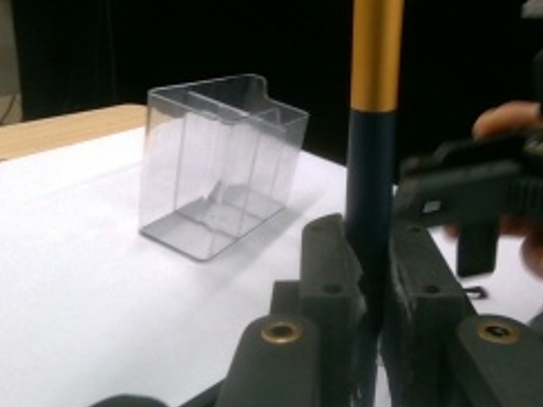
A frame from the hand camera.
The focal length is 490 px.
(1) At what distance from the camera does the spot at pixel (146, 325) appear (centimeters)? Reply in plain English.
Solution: Looking through the camera, the spot at pixel (146, 325) is about 26 centimeters away.
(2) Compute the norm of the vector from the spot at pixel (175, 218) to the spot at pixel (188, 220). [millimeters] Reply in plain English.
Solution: Taking depth into account, the spot at pixel (175, 218) and the spot at pixel (188, 220) are 9 millimeters apart.
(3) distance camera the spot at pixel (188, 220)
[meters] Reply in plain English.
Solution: The spot at pixel (188, 220) lies at roughly 0.32 meters from the camera.
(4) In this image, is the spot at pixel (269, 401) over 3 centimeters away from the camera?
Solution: Yes.
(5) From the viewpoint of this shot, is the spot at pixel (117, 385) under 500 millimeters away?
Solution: Yes.
